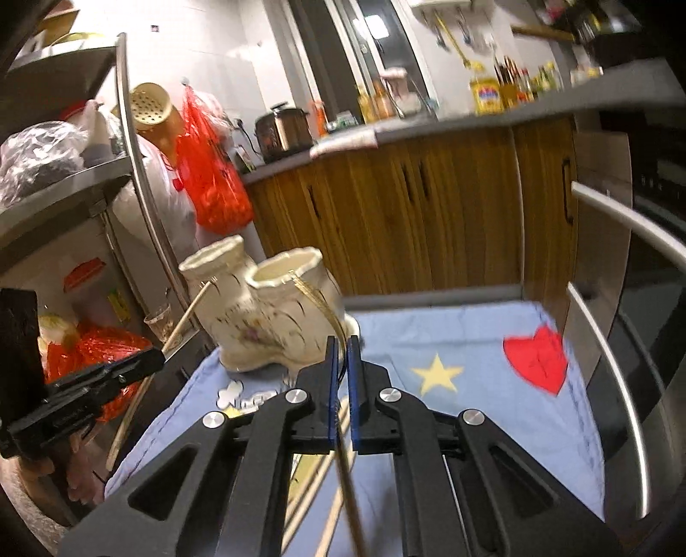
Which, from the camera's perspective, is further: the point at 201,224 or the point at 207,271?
the point at 201,224

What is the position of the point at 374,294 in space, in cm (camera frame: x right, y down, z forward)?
(16.1, 6.0, 121.0)

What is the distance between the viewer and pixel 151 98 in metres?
0.64

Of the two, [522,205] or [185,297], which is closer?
[185,297]

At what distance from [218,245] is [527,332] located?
0.37 metres

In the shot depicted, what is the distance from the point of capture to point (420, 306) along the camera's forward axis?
1.16m

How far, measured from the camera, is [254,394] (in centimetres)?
26.4

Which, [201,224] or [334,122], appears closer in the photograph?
[201,224]

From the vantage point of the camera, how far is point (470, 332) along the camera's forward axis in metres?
0.25

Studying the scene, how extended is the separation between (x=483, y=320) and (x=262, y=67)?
69.24 inches

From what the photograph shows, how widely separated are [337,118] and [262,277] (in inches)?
60.54

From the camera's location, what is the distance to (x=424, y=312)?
1.015 ft

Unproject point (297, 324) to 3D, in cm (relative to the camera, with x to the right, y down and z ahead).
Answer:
(-3.8, 3.9, 23.4)

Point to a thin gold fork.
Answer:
[320, 300]

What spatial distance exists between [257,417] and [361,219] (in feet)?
3.37

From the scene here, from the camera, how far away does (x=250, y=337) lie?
0.26 meters

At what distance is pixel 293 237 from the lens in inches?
47.28

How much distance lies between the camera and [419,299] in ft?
3.75
